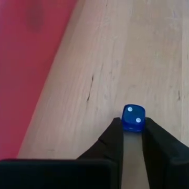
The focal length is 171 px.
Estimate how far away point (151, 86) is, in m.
0.124
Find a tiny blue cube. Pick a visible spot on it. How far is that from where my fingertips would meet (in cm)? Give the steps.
Where the fingertips would meet: pixel (128, 125), depth ≈ 11.0 cm
Tiny blue cube: pixel (133, 117), depth ≈ 9.9 cm
Ahead = object depth − fingertip depth = 9.9 − 11.0 = -1.1 cm
Right of the fingertips ≈ 0.2 cm
Down from the fingertips ≈ -0.6 cm
Total distance = √(ahead² + right² + down²) = √((-1.1)² + 0.2² + (-0.6)²) = 1.3 cm
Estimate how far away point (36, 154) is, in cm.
10.2
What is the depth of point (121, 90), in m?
0.122
